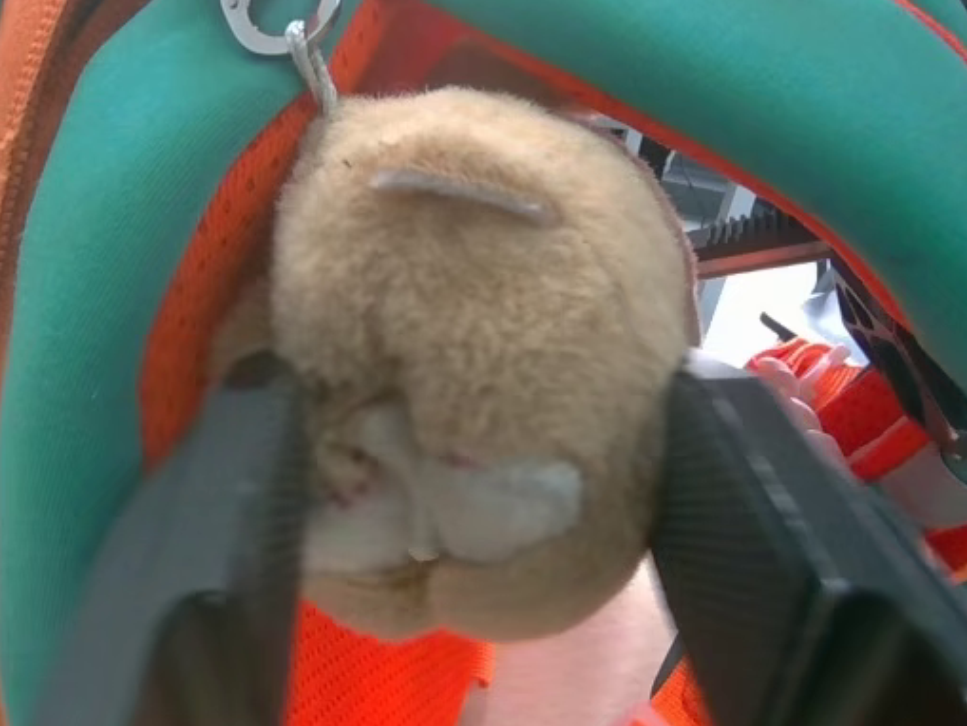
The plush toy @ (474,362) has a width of 5 cm.
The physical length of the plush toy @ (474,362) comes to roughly 7 cm.
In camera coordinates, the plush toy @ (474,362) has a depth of 8 cm.
